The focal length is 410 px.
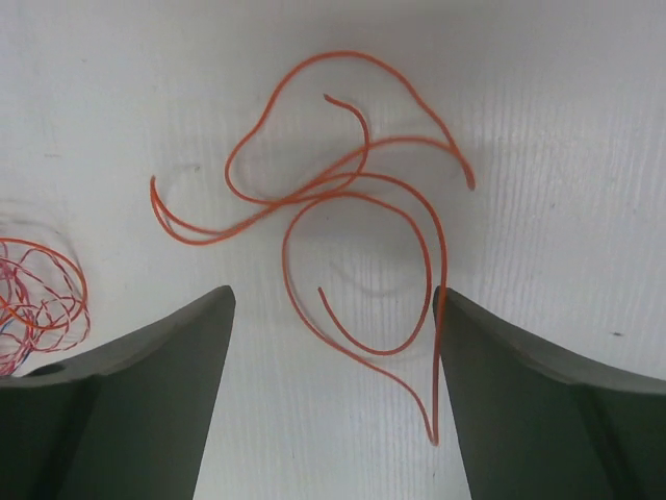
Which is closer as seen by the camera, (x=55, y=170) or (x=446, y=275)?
(x=446, y=275)

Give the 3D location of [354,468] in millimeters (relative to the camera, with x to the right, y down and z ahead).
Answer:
(9, 129, 242)

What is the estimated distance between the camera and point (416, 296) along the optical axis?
20.5 centimetres

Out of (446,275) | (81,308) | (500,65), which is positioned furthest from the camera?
(81,308)

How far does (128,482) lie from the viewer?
0.080m

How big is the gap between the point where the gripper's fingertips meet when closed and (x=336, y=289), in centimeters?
6.4

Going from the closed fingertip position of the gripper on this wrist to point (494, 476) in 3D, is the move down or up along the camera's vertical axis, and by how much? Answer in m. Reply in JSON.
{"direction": "down", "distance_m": 0.036}

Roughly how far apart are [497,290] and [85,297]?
0.239 metres

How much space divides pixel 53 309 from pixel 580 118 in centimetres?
31.2

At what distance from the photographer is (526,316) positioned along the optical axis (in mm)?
197

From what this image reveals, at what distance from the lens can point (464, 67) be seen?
17.6 centimetres

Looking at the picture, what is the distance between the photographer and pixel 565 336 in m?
0.196

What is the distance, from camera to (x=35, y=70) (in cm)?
21.4

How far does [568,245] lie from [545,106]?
0.206ft

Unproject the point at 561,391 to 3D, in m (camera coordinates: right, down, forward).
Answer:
(0.037, 0.023, 0.068)

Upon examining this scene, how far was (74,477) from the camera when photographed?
0.065m

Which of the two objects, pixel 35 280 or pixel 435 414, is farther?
pixel 35 280

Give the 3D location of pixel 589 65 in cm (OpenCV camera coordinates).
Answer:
(10.4, -7.9, 16.8)

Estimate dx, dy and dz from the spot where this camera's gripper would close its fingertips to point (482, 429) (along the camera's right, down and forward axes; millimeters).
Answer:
(38, 28, -45)

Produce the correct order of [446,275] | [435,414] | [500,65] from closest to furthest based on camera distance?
[500,65], [446,275], [435,414]

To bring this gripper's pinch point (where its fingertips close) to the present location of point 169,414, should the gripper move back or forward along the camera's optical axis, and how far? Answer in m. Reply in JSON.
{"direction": "back", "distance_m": 0.054}

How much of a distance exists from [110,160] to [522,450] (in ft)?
0.761

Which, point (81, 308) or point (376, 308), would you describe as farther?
point (81, 308)

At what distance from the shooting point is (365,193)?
19.8 cm

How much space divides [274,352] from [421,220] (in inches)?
4.39

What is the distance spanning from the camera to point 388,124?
0.617 ft

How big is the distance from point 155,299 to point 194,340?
14.3cm
